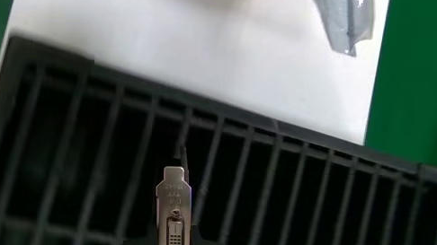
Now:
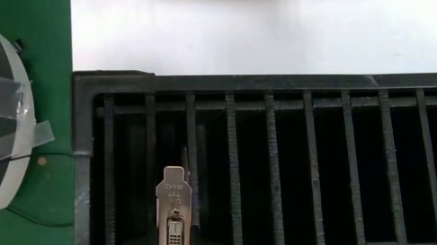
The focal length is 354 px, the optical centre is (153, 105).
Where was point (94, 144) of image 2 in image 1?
[13, 107]
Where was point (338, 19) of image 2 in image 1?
[270, 52]
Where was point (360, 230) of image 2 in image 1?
[222, 242]
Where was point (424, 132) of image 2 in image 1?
[297, 177]
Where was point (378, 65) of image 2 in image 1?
[285, 103]
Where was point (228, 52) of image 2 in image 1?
[168, 49]
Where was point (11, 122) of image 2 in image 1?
out of view
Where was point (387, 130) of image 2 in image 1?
[271, 167]
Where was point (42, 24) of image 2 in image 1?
out of view
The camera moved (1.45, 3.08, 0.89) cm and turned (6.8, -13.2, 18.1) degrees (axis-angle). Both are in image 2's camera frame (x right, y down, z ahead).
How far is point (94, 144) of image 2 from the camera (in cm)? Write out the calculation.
In image 1: (13, 107)
Lens distortion: small
Corrected for the turn = (13, 107) rotated by (-6.8, 13.2, -18.1) degrees = (112, 177)
Parallax in y = 177 - 144 = 33 px
Pixels from centre = 177 - 105 = 72 px
Depth = (focal length * move down - pixels from centre * move ahead) / parallax = (354 * 3.08 - 72 * 0.89) / 33 = (1090.32 - 64.08) / 33 = 1026.24 / 33 = 31.1 cm
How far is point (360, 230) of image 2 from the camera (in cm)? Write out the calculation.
In image 1: (222, 242)
Lens distortion: small
Corrected for the turn = (222, 242) rotated by (-6.8, 13.2, -18.1) degrees = (372, 261)
Parallax in y = 261 - 230 = 31 px
Pixels from centre = 261 - 105 = 156 px
Depth = (focal length * move down - pixels from centre * move ahead) / parallax = (354 * 3.08 - 156 * 0.89) / 31 = (1090.32 - 138.84) / 31 = 951.48 / 31 = 30.7 cm
